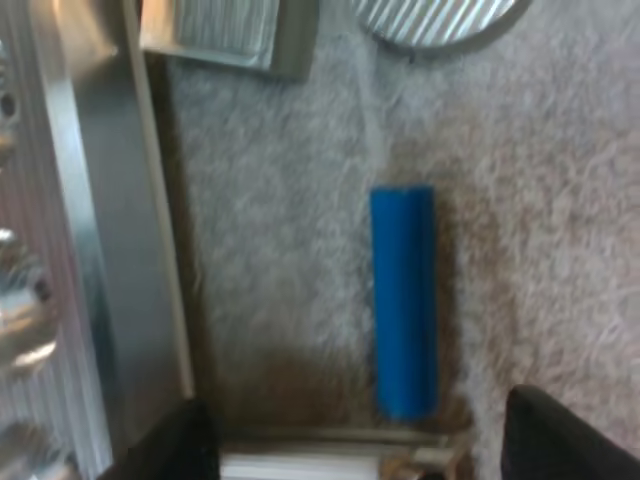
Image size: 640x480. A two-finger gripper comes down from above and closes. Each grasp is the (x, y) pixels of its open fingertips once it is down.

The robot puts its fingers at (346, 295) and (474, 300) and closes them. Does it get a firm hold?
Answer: Yes

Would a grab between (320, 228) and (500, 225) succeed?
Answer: Yes

